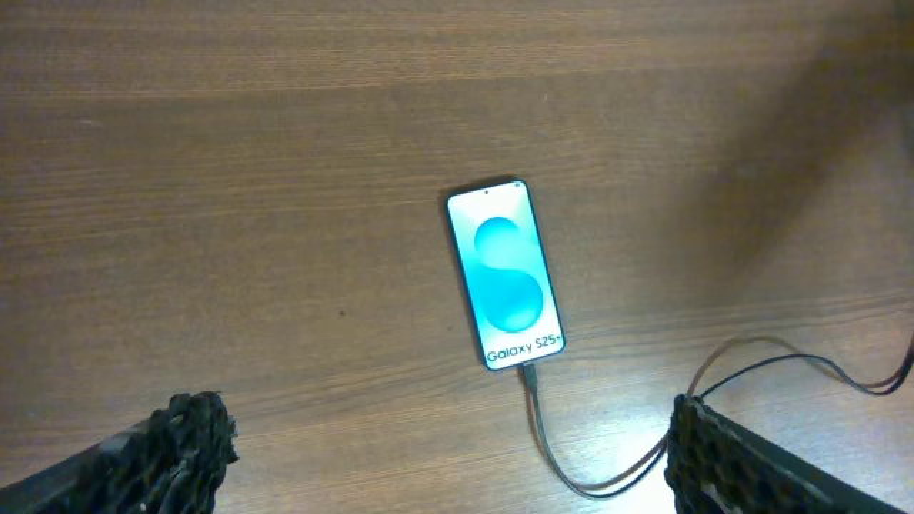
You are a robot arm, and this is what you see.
From the hand's current position, the phone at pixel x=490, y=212 is to the right.
The z-distance from the camera to the phone is 0.406 meters.
